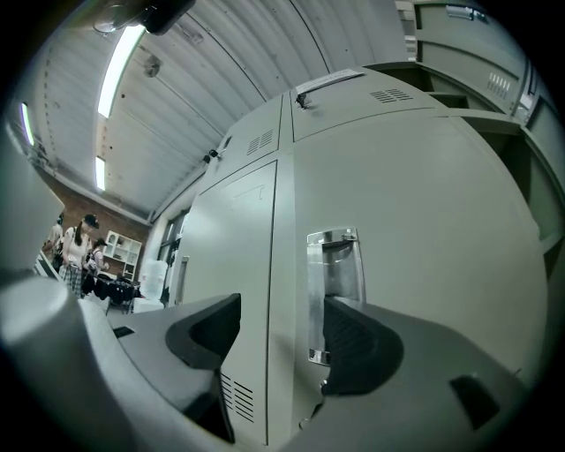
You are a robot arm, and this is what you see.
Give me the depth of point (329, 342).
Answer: 2.9 in
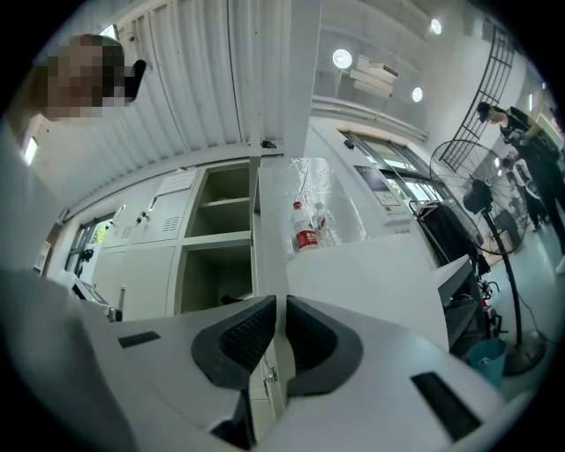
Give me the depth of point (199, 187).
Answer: 21.4 in
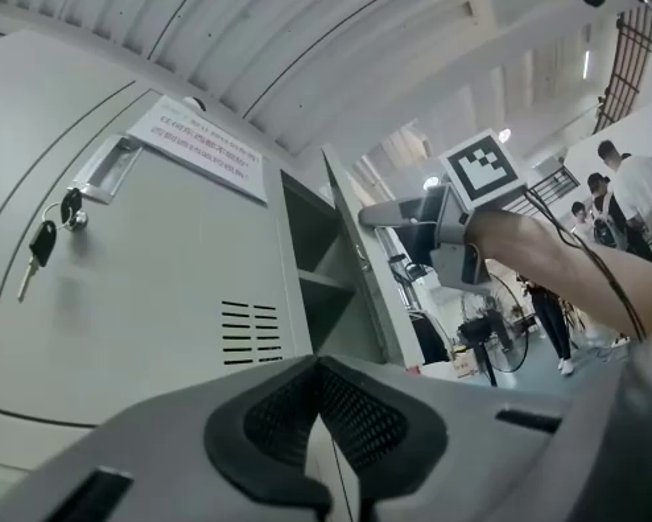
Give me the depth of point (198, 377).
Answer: 5.0 in
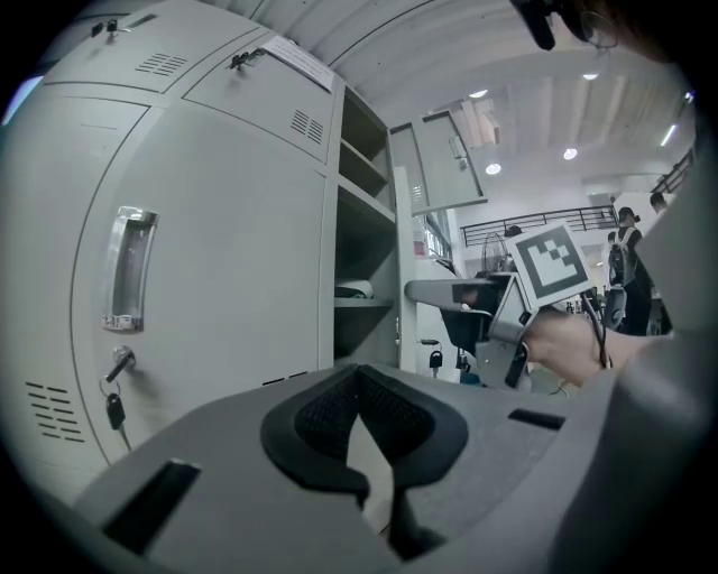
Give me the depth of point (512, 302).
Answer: 4.3 in
